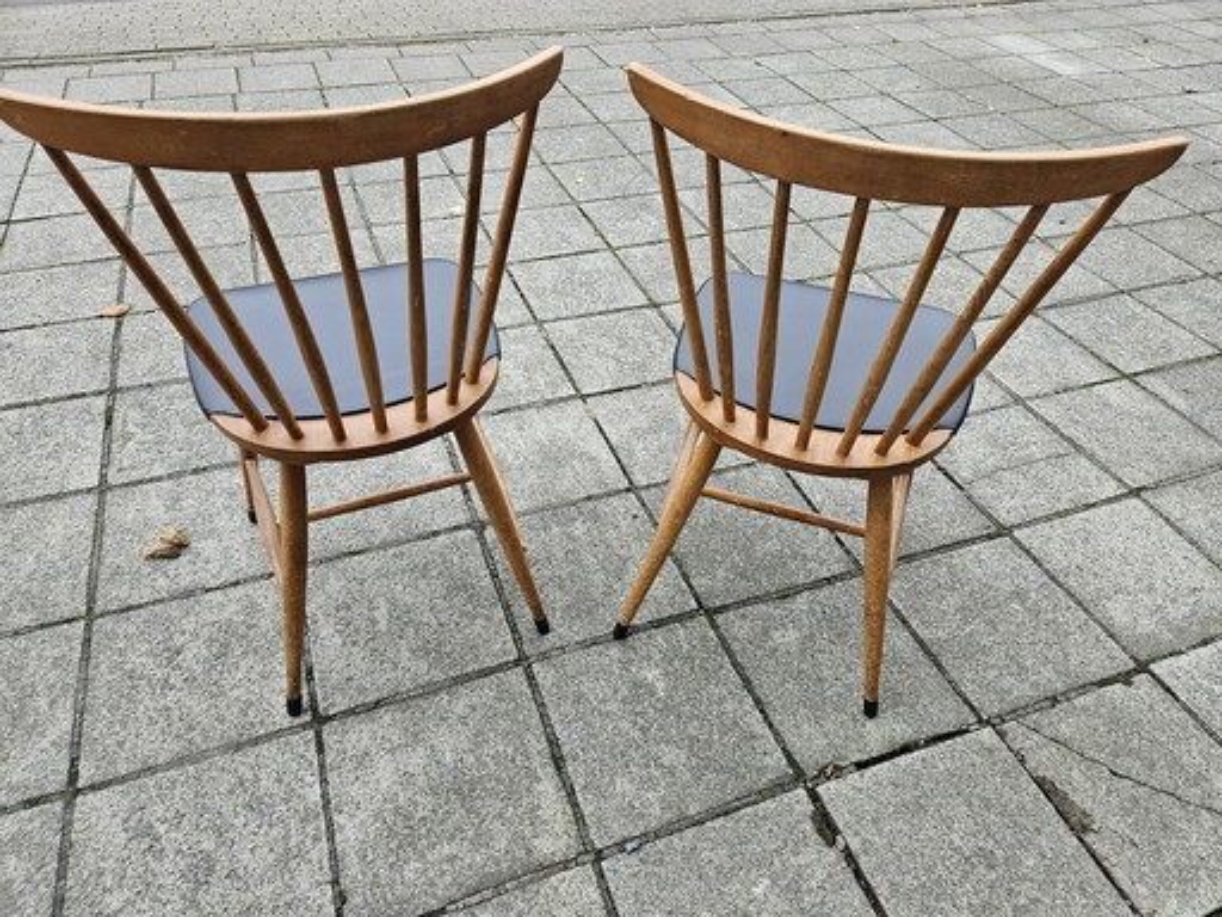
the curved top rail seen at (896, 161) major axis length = 0.485 metres
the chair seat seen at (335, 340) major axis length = 0.404 metres
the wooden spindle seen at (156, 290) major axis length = 0.356 metres
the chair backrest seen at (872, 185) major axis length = 0.458 metres
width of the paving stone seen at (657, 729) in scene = 0.301 metres
